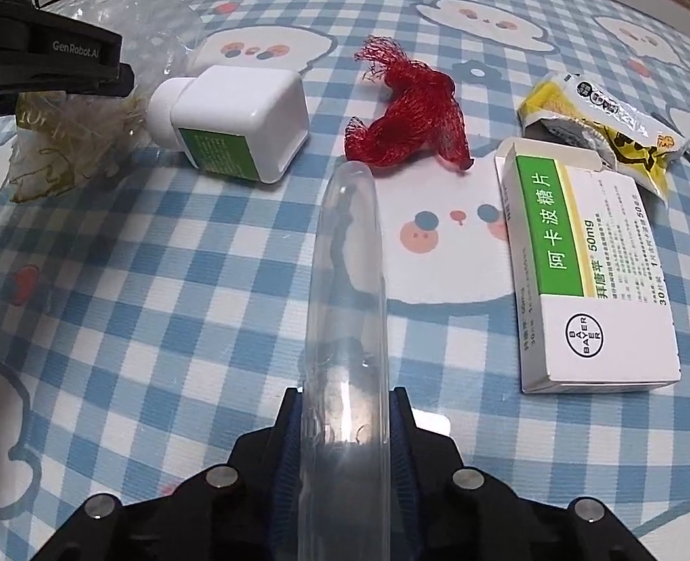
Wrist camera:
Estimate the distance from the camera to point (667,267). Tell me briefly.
6 in.
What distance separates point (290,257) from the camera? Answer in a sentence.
The depth is 6 in.
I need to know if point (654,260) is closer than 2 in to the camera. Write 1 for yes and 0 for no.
0
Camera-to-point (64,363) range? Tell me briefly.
5 in from the camera.
